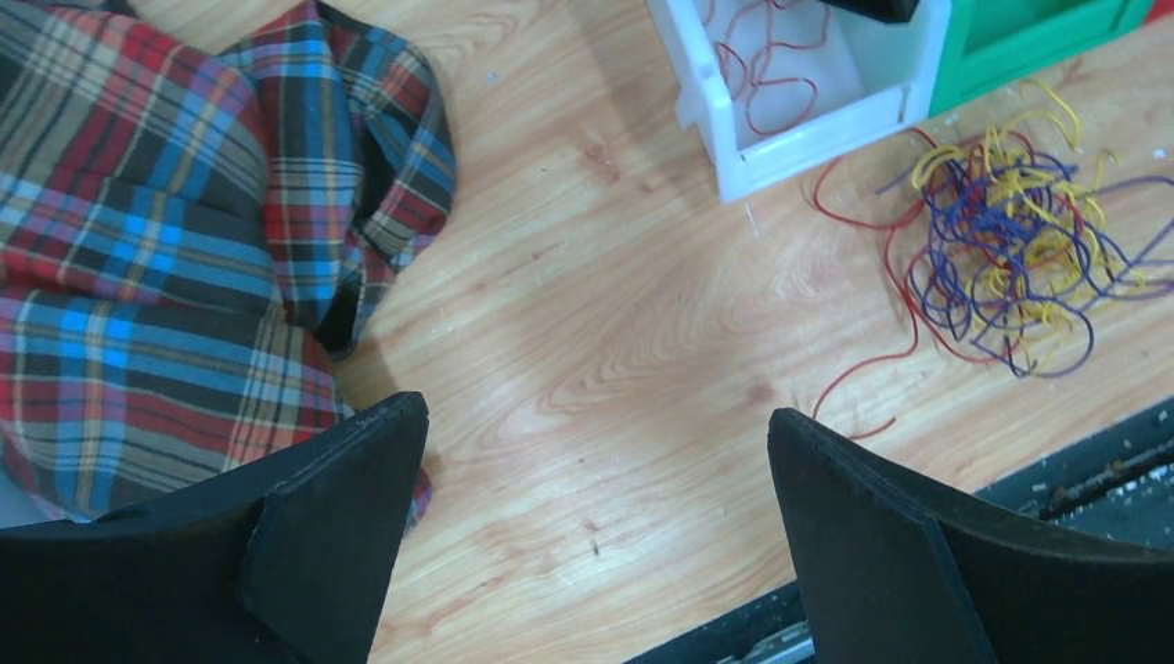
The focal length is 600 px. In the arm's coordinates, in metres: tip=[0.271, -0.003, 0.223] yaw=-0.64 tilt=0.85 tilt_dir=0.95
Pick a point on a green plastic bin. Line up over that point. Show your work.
Green plastic bin: pixel (1016, 44)
Spot straight below the gripper: (607, 361)
Gap right in the image ~ 0.210 m
Gap up in the image ~ 0.172 m
Image right, in the arm's axes = (cos(yaw), sin(yaw)) = (cos(-0.64), sin(-0.64)) = (0.802, -0.597)
Image up, in the arm's axes = (-sin(yaw), cos(yaw)) = (0.597, 0.802)
Move = gap right * image right + gap up * image up = 0.210 * (0.802, -0.597) + 0.172 * (0.597, 0.802) = (0.271, 0.013) m
Goal = tip + move = (0.271, -0.003) + (0.271, 0.013) = (0.542, 0.010) m
Length of the move = sqrt(0.271**2 + 0.013**2) = 0.271 m
Lined up to begin with (within 0.02 m)? 0.271 >= 0.02, so no
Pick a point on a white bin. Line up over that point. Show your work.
White bin: pixel (870, 68)
Spot straight below the gripper: (607, 361)
Gap right in the image ~ 0.145 m
Gap up in the image ~ 0.170 m
Image right, in the arm's axes = (cos(yaw), sin(yaw)) = (cos(-0.64), sin(-0.64)) = (0.802, -0.597)
Image up, in the arm's axes = (-sin(yaw), cos(yaw)) = (0.597, 0.802)
Move = gap right * image right + gap up * image up = 0.145 * (0.802, -0.597) + 0.170 * (0.597, 0.802) = (0.218, 0.050) m
Goal = tip + move = (0.271, -0.003) + (0.218, 0.050) = (0.489, 0.047) m
Length of the move = sqrt(0.218**2 + 0.050**2) = 0.224 m
Lined up to begin with (within 0.02 m)? 0.224 >= 0.02, so no
